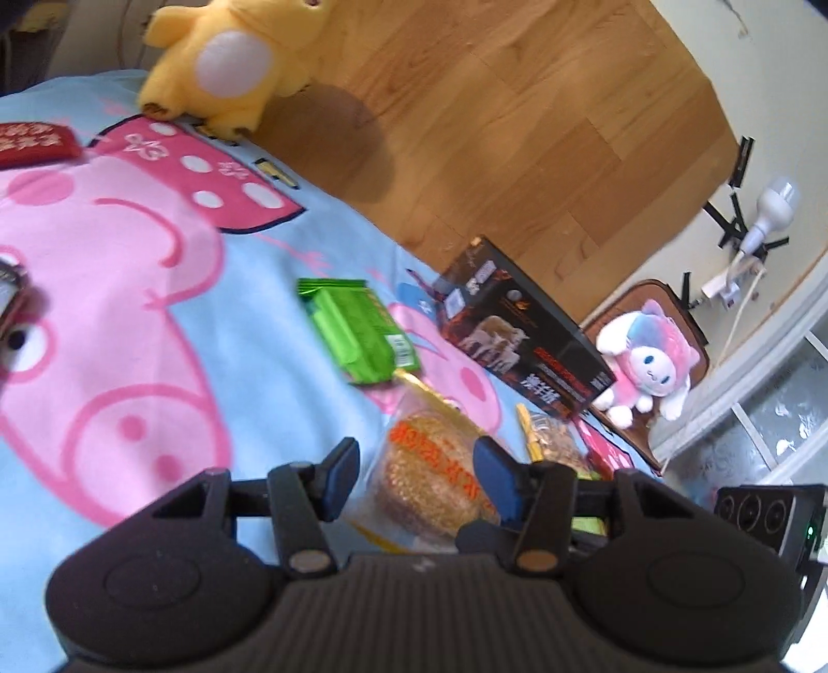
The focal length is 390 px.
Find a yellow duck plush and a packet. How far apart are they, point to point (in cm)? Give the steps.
Yellow duck plush: at (228, 57), depth ≈ 22.9 cm
Packet: at (352, 321), depth ≈ 22.6 cm
Offset in the image plane ≈ 27.4 cm
Depth offset = 22.9 - 22.6 = 0.3 cm
Distance = √(offset in the image plane² + depth offset²) = √(27.4² + 0.3²) = 27.4 cm
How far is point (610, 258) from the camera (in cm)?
56.2
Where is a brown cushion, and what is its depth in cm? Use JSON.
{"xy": [645, 290], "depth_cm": 58.4}
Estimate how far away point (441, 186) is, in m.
0.489
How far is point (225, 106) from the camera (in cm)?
27.8
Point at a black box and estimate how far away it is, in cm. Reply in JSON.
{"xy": [492, 311], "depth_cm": 33.9}
